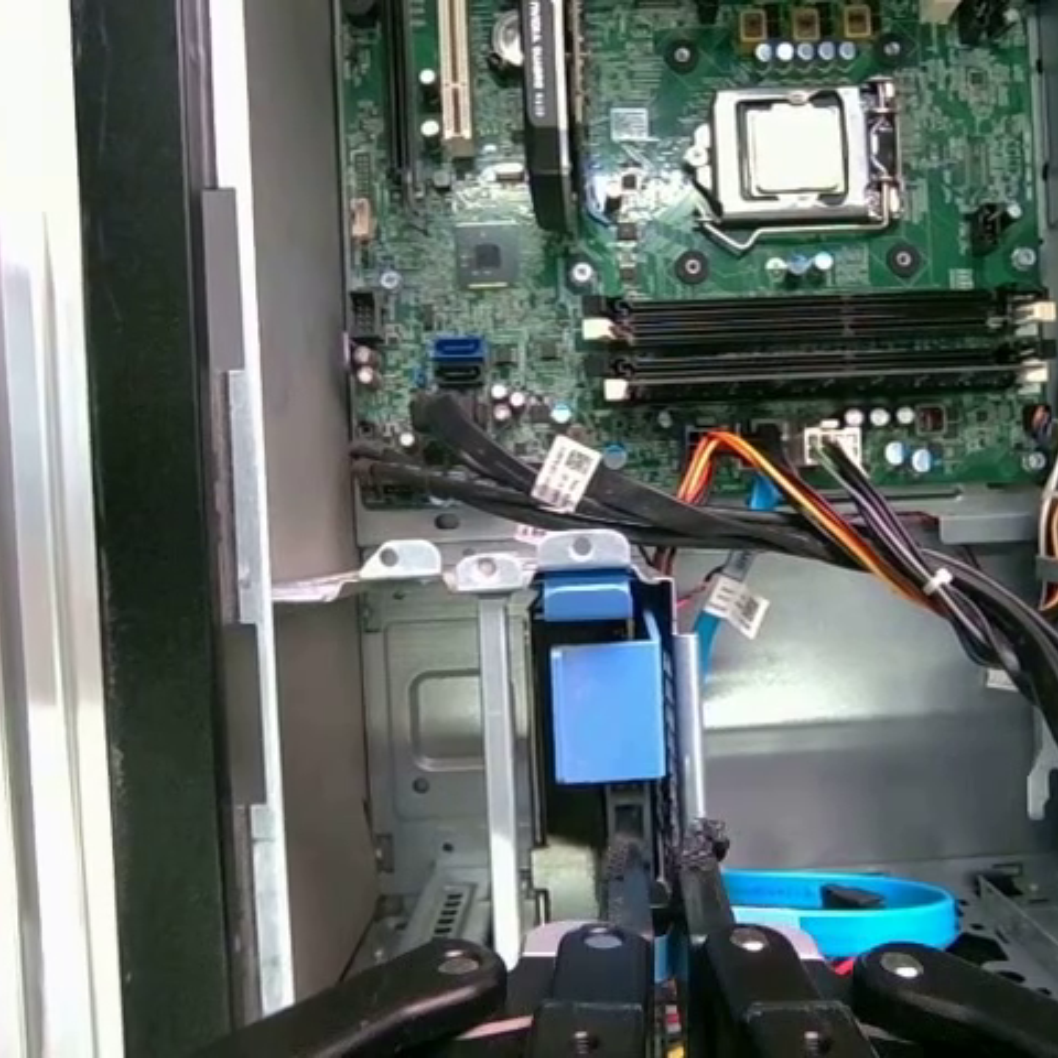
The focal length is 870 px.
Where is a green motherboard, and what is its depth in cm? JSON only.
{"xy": [452, 252], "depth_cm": 30.2}
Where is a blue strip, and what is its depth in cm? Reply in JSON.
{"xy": [785, 887], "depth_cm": 19.9}
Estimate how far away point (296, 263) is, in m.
0.244
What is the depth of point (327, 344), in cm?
27.6
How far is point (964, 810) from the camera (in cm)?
32.7
